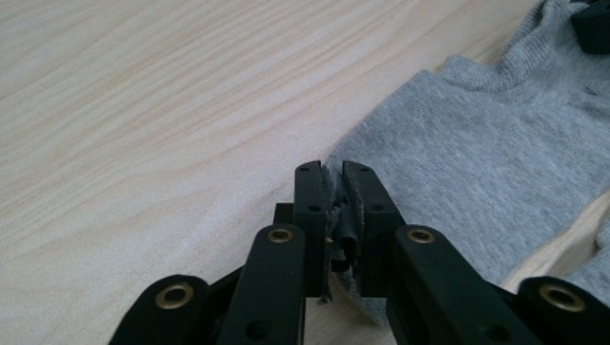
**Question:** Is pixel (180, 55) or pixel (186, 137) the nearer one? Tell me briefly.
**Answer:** The closer one is pixel (186, 137).

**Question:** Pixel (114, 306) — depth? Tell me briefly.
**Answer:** 10.5 cm, roughly.

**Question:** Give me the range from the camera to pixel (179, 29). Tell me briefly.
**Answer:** About 16.7 cm.

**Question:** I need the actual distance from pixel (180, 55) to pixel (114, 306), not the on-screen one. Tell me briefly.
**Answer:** That's roughly 11.8 cm.

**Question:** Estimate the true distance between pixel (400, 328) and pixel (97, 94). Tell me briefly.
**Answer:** Around 16.2 cm, point to point.

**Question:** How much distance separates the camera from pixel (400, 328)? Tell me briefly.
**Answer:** Somewhere near 6.5 cm.

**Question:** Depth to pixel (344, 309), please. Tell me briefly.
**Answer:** I'd estimate 10.0 cm.

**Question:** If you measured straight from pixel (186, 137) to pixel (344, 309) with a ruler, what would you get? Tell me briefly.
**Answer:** Somewhere around 9.5 cm.

